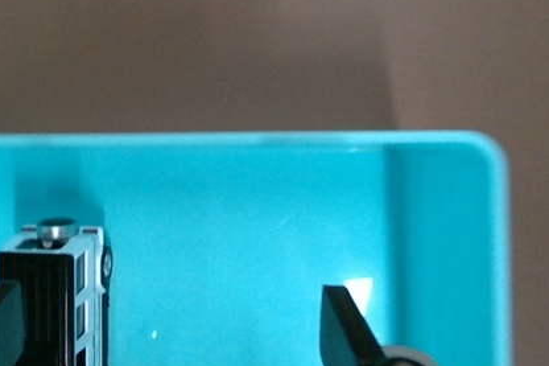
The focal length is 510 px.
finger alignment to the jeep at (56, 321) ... left: 0.060 m and down: 0.046 m
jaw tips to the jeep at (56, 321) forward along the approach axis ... 0.068 m
